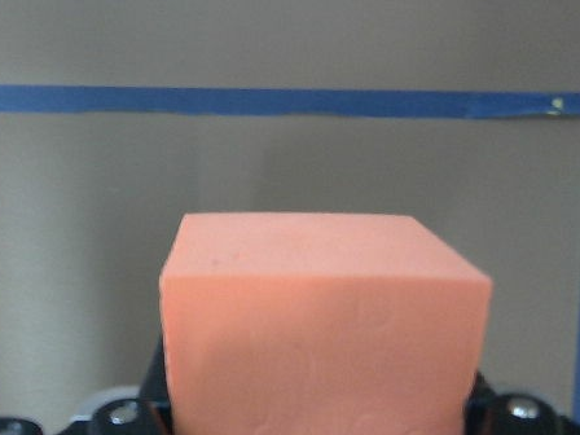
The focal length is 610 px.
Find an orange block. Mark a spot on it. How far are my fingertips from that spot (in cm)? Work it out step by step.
Where the fingertips would meet: pixel (304, 352), depth ≈ 15.9 cm
Orange block: pixel (323, 333), depth ≈ 11.4 cm
Forward = object depth − fingertip depth = 11.4 − 15.9 = -4.5 cm
Right of the fingertips ≈ 0.0 cm
Down from the fingertips ≈ -1.4 cm
Straight-line distance = √(forward² + right² + down²) = √((-4.5)² + 0.0² + (-1.4)²) = 4.7 cm
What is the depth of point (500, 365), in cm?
23.8
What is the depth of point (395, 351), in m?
0.115
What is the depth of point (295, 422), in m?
0.119
